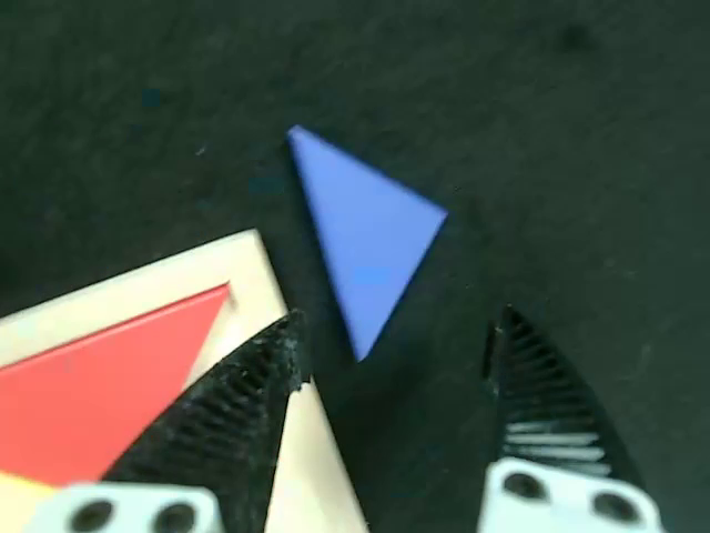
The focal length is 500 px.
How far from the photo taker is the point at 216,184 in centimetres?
13.8

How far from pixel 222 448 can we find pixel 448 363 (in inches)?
3.98

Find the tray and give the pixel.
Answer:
(266, 268)

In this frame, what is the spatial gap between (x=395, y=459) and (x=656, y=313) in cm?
11.1

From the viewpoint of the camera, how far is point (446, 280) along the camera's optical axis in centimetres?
16.3

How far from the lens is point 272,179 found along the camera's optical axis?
0.14 metres

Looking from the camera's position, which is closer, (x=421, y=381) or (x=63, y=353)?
(x=63, y=353)

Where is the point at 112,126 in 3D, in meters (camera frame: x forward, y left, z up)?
(0.128, 0.060, 0.034)

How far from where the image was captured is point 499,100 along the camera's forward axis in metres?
0.15

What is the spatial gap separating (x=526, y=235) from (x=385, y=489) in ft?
0.33

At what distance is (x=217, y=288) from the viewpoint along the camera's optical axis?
0.460 feet

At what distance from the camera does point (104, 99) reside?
0.13m

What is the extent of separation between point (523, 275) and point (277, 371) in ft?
0.32

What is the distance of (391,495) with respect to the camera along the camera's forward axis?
178mm

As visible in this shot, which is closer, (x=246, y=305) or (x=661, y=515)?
(x=246, y=305)

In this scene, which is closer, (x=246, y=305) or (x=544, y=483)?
(x=544, y=483)

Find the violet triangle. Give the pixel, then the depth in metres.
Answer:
(366, 238), 0.148 metres

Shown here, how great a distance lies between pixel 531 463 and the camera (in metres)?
0.08

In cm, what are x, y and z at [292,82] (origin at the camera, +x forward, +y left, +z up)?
(13.6, 1.5, 4.8)
